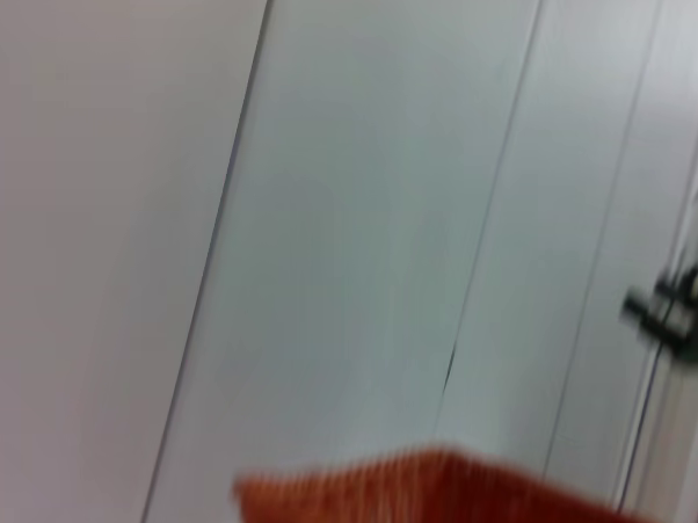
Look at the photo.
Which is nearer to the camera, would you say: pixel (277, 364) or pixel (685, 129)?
pixel (277, 364)

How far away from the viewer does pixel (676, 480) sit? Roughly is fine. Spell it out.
one hundred twenty centimetres

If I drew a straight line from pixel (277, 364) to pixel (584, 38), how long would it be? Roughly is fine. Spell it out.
fifty-four centimetres

